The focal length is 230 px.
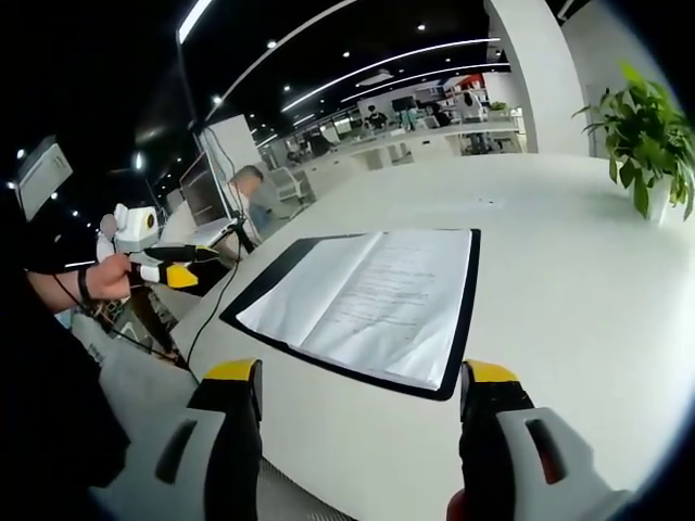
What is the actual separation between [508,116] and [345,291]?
4700mm

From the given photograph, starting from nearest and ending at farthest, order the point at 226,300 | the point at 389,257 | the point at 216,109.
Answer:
the point at 389,257
the point at 226,300
the point at 216,109

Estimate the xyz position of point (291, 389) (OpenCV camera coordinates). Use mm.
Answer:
(-79, 151, 243)

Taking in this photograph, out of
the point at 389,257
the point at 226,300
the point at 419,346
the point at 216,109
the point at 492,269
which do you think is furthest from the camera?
the point at 216,109

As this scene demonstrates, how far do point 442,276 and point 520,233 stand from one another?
0.184m

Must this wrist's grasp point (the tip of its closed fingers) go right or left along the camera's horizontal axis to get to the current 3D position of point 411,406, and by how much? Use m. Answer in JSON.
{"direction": "right", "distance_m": 0.048}

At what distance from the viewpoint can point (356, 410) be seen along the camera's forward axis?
0.199 meters

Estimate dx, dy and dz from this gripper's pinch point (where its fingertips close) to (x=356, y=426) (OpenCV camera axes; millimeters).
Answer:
(-3, 94, 58)

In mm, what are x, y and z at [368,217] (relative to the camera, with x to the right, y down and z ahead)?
(34, -128, 604)

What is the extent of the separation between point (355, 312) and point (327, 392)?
117 millimetres

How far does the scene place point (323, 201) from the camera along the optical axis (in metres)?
0.934

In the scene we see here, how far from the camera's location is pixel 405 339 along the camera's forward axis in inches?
9.42

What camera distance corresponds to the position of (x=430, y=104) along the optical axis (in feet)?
12.552

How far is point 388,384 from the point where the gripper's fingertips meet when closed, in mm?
111

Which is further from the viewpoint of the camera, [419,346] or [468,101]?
[468,101]

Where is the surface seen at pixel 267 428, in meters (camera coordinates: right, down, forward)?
(-0.102, 0.187, 0.201)

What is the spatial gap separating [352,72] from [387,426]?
569.9cm

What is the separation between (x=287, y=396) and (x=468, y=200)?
54.9 centimetres

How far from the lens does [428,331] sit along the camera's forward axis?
0.773 ft

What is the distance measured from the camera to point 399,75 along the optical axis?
4017mm

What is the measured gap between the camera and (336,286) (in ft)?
1.242

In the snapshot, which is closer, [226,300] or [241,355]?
[241,355]

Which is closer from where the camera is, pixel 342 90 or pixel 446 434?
pixel 446 434

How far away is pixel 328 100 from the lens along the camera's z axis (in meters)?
4.363

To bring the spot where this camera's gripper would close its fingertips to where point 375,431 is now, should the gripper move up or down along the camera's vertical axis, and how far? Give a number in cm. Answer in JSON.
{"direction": "down", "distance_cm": 9.4}

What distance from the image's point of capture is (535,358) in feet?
0.539

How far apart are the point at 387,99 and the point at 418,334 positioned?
587.7cm
